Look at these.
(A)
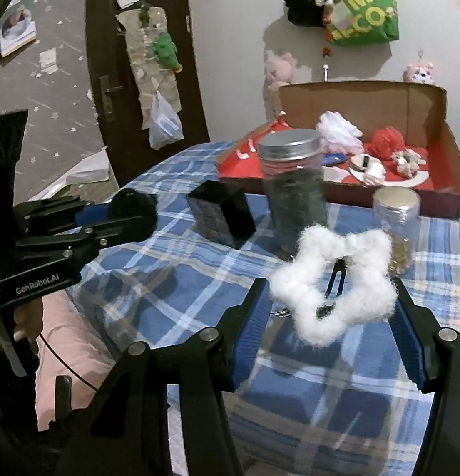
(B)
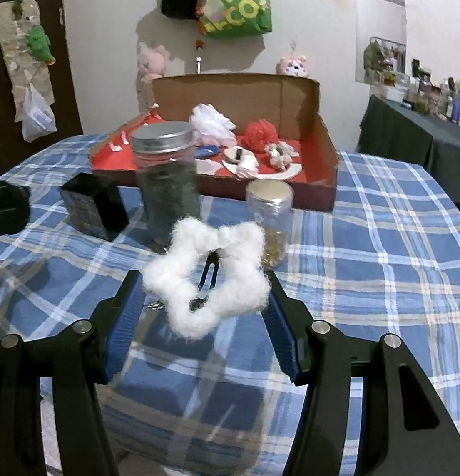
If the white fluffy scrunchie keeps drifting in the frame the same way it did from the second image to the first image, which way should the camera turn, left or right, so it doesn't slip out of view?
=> right
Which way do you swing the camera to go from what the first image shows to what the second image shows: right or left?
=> right
